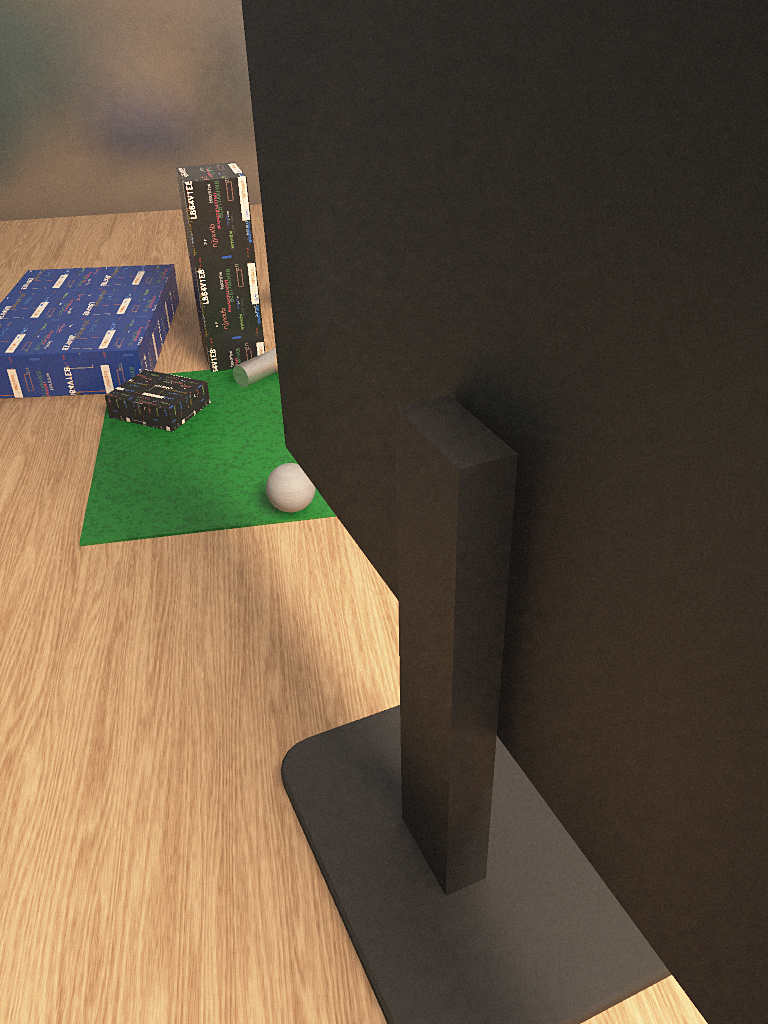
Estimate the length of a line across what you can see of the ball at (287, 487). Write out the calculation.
Physical size ≈ 4.3 cm
Edges: (274, 469), (303, 508)
Size in pixels = √((303 − 274)² + (508 − 469)²) = 49 px
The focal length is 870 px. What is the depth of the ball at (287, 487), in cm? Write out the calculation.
Depth = focal length × physical size / size in pixels = 870 × 4.3 / 49 = 76.3 cm
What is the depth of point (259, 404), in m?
0.968
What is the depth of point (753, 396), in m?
0.212
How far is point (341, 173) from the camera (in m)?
0.416
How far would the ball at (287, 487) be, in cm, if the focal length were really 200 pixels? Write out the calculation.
Depth = focal length × physical size / size in pixels = 200 × 4.3 / 49 = 17.6 cm
